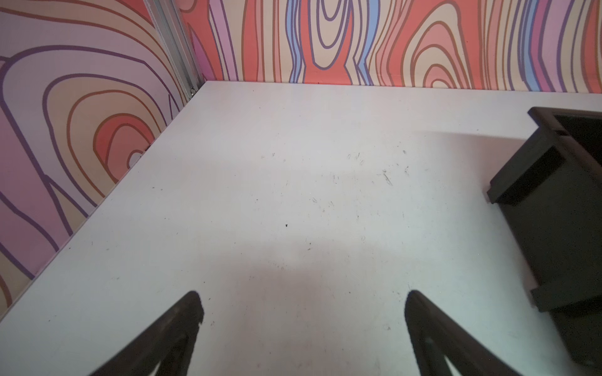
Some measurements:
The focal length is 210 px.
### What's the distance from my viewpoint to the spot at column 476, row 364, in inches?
2.3 in

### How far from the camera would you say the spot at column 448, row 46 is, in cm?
35.0 cm

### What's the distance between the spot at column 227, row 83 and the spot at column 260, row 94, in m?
0.083 m

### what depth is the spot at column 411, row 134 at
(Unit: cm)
28.3 cm

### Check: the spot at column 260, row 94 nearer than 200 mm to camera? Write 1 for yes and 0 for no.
0

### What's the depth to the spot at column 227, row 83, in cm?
39.6 cm

